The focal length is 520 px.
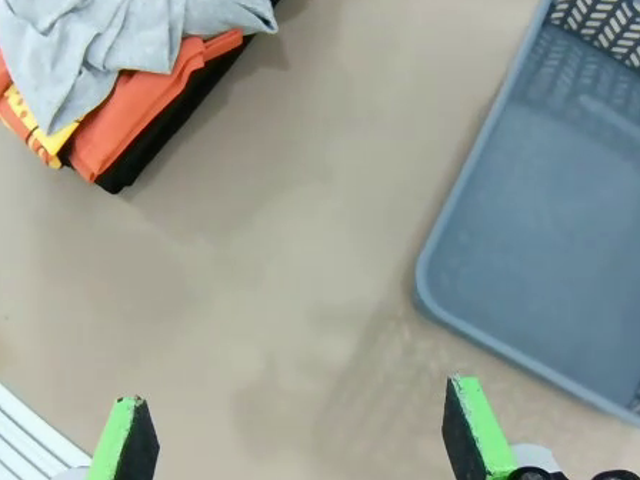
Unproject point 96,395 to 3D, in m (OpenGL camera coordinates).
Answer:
(-0.176, -0.120, -0.371)

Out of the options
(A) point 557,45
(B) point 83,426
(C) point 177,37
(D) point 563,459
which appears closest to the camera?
(C) point 177,37

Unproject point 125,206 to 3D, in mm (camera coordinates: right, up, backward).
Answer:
(-156, 28, -397)

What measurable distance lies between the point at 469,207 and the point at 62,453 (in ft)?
1.634

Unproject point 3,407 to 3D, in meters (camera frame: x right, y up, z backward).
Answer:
(-0.377, -0.195, -0.516)

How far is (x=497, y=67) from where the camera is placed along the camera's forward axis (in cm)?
40.1

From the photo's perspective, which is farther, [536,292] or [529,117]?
[529,117]

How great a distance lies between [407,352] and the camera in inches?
14.34

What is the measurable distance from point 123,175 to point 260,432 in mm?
214

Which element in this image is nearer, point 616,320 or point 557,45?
point 616,320

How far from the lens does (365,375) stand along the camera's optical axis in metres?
0.363

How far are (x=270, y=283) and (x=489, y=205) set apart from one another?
0.569ft

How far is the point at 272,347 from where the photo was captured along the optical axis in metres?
0.370

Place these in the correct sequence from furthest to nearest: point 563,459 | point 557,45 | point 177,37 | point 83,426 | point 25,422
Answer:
point 25,422 → point 557,45 → point 83,426 → point 563,459 → point 177,37

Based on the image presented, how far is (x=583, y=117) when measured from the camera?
0.387 meters

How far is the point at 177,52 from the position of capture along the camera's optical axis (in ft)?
1.046

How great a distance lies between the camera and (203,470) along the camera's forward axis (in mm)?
356

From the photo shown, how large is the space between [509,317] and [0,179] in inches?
17.57

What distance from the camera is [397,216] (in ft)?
1.256

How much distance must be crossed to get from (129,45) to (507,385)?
0.352m

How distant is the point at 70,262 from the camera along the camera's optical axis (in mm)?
391

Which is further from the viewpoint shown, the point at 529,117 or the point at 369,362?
the point at 529,117

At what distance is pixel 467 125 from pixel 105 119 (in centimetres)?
26.9
